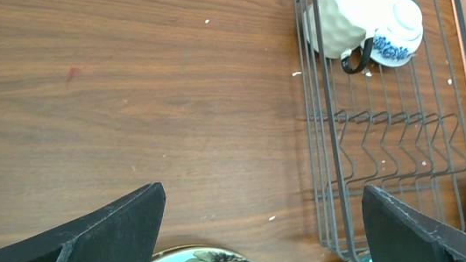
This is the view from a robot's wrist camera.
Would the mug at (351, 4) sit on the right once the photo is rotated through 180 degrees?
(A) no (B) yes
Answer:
(A)
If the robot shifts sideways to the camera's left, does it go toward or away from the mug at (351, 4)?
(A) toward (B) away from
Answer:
(B)
